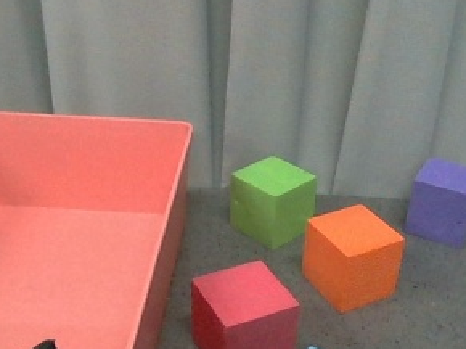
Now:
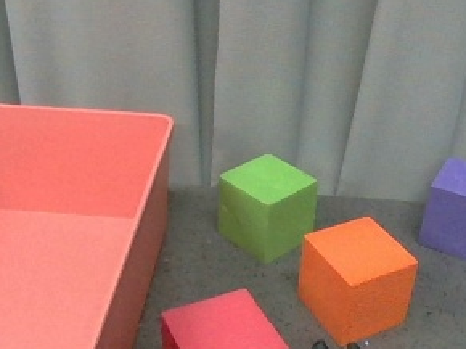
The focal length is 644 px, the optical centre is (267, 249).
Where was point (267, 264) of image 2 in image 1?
[274, 249]
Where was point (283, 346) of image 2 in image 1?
[295, 302]
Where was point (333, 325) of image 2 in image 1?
[333, 295]
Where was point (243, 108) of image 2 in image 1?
[250, 117]
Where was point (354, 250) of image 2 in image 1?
[350, 229]
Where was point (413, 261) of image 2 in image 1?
[401, 238]
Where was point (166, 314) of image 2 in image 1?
[196, 279]
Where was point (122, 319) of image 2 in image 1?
[160, 283]
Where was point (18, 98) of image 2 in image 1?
[53, 111]
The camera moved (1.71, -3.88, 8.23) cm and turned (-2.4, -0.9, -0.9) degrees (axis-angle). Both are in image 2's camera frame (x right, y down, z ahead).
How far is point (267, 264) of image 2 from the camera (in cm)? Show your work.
In image 1: (274, 249)
Lens distortion: small
Corrected for the turn = (274, 249) rotated by (2.4, 0.9, 0.9) degrees = (284, 222)
Disparity in y = 222 - 264 = -42 px
Pixels from centre = 222 - 249 = -27 px
Depth = (focal length * move down - pixels from centre * move ahead) / disparity = (644 * (-3.88) - (-27) * 8.23) / (-42) = (-2498.72 - (-222.21)) / (-42) = -2276.51 / (-42) = 54.2 cm
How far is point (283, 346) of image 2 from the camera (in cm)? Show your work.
In image 1: (295, 302)
Lens distortion: small
Corrected for the turn = (295, 302) rotated by (2.4, 0.9, 0.9) degrees = (304, 275)
Disparity in y = 275 - 346 = -71 px
Pixels from centre = 275 - 249 = 26 px
Depth = (focal length * move down - pixels from centre * move ahead) / disparity = (644 * (-3.88) - 26 * 8.23) / (-71) = (-2498.72 - 213.98) / (-71) = -2712.7 / (-71) = 38.2 cm
